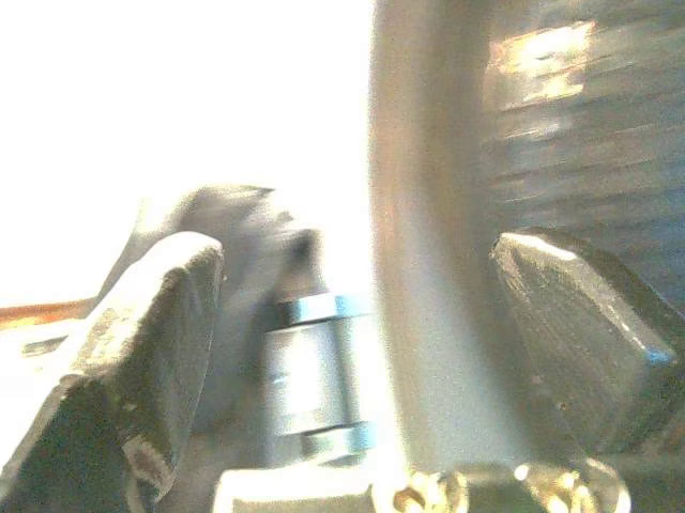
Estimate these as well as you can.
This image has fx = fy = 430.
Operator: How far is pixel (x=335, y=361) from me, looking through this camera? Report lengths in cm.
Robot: 28.9 cm.
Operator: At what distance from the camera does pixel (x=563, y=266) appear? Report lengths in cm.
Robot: 7.7 cm.
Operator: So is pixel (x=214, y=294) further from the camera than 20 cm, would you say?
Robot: No.
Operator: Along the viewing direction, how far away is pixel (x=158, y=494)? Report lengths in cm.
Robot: 6.8 cm.
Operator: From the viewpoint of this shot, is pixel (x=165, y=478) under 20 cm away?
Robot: Yes.
